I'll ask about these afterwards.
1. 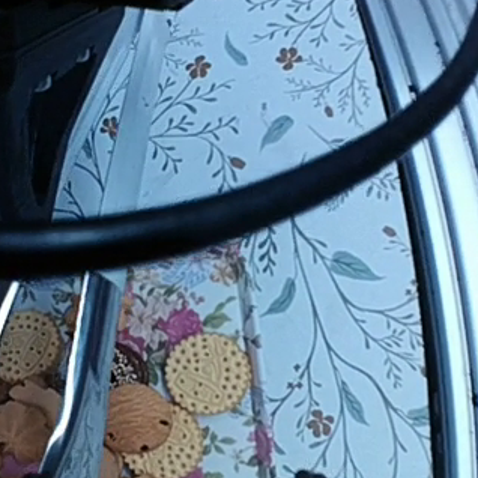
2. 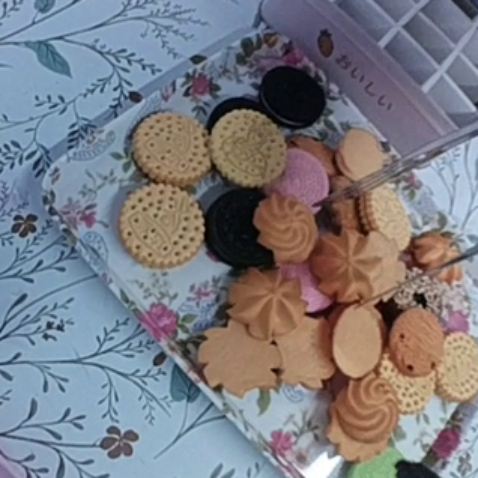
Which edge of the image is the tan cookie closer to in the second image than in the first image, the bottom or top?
Top
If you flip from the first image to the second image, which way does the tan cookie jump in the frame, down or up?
Up
